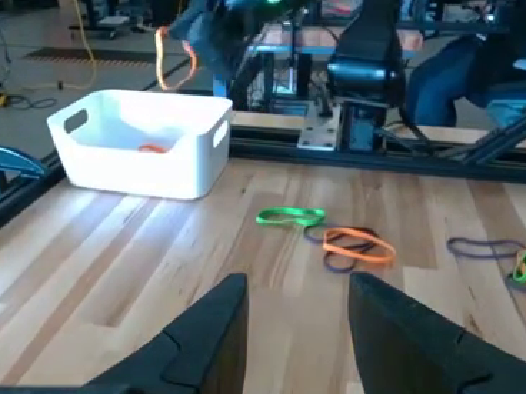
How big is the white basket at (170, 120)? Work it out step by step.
Real size ~ 20.1 cm
Edges: (52, 135), (227, 150)
Apparent size = sqrt((227 - 52)**2 + (150 - 135)**2) = 176 px
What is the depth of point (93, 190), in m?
0.550
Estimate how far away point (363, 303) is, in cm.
9.3
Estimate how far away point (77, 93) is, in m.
3.621
